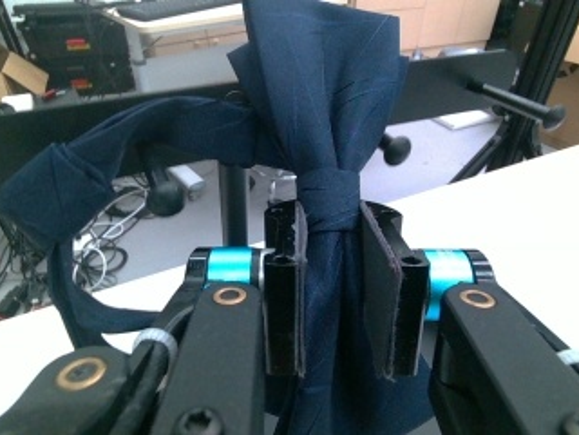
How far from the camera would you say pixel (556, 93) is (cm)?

approx. 184.0 cm

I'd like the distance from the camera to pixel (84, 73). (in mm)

approx. 2333 mm

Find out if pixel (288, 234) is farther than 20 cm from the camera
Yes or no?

no

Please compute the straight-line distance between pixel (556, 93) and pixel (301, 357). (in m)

approx. 2.252 m

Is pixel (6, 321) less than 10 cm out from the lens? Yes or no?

no

